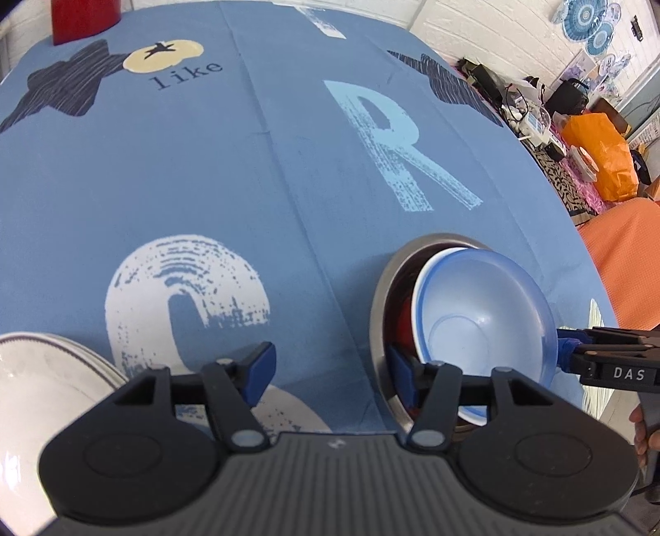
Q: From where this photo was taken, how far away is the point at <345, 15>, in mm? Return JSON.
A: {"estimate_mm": 497}
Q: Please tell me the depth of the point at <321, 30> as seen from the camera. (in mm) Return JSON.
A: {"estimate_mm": 406}
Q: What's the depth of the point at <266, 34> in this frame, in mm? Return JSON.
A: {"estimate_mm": 346}
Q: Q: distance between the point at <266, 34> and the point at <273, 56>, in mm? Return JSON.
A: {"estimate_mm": 91}
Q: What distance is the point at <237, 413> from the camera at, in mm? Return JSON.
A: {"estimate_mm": 68}
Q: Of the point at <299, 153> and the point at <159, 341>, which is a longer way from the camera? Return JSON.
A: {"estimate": "point at <299, 153>"}
